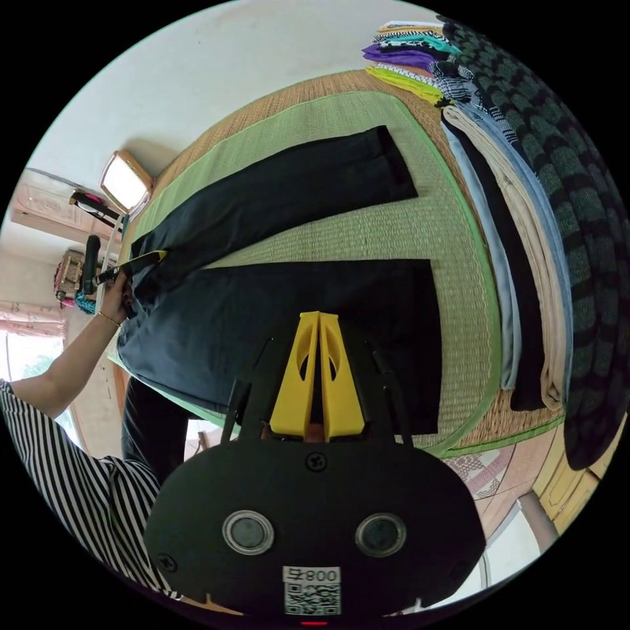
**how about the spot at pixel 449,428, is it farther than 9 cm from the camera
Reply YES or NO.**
YES

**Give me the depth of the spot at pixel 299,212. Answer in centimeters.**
About 19.7 cm

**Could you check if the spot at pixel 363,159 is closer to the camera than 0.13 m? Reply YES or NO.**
NO

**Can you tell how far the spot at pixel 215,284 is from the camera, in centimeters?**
About 23.4 cm

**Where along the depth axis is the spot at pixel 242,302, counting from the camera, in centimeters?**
About 21.0 cm

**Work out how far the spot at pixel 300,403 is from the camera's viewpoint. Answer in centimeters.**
About 6.7 cm

